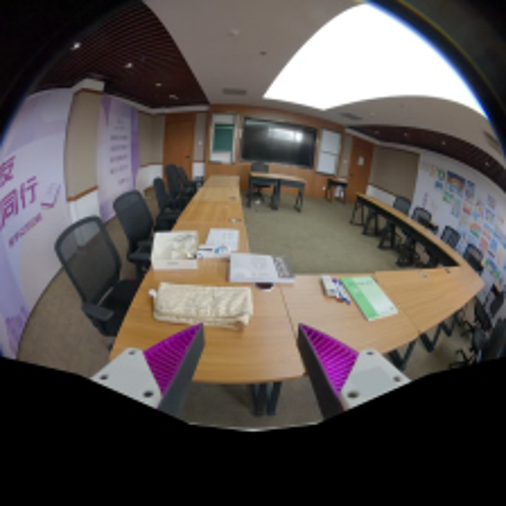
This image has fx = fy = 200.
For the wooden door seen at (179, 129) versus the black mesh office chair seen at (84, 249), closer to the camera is the black mesh office chair.
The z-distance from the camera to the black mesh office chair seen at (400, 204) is three hundred fifty-three centimetres.
